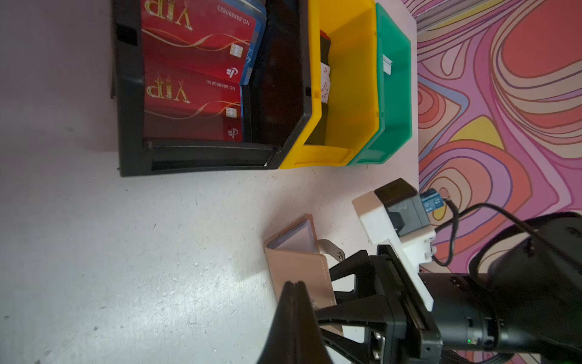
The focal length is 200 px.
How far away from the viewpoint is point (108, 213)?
13.7 cm

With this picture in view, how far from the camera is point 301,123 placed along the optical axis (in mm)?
165

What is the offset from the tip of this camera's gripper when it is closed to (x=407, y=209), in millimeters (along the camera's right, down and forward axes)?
(87, -29, 58)

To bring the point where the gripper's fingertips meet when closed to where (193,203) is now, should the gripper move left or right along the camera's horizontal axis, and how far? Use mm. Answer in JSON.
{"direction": "left", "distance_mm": 85}

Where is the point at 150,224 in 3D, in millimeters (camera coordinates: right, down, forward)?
(-107, 32, 154)

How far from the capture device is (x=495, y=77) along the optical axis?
1.702 feet

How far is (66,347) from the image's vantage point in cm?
12.5

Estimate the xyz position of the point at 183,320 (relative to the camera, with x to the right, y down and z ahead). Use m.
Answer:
(-0.091, 0.110, 0.169)

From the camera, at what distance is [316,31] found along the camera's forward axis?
0.164 m

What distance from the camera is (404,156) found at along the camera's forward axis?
1.707ft

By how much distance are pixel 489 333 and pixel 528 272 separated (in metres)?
0.059

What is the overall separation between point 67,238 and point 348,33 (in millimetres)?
324

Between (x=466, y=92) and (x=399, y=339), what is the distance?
66.3 cm

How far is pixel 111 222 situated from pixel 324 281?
0.565 feet

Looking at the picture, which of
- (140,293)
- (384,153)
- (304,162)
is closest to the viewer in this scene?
(140,293)

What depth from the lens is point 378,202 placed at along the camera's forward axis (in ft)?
0.541

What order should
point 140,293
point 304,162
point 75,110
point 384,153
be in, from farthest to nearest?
point 384,153 → point 304,162 → point 140,293 → point 75,110

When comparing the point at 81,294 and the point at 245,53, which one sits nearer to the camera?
the point at 81,294

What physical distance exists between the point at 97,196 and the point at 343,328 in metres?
0.223

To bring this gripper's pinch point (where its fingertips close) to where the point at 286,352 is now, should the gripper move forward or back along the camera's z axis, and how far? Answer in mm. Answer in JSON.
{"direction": "back", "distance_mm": 36}

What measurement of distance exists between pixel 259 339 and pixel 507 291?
0.229 meters

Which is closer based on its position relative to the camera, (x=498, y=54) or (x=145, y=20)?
(x=145, y=20)

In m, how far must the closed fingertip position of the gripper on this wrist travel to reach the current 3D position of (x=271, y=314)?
0.166

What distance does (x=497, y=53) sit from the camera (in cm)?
51.6

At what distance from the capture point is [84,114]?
0.130 m

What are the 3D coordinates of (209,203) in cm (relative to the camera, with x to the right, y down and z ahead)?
(-7.5, 2.1, 18.3)

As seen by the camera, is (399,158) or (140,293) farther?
(399,158)
